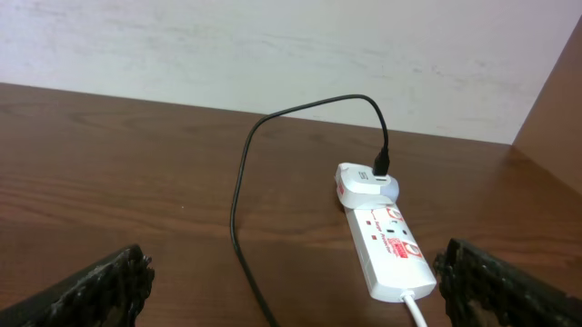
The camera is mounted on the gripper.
Would you say the strip located at [386, 244] is less than 5 inches from the gripper's fingertips? True or false?
False.
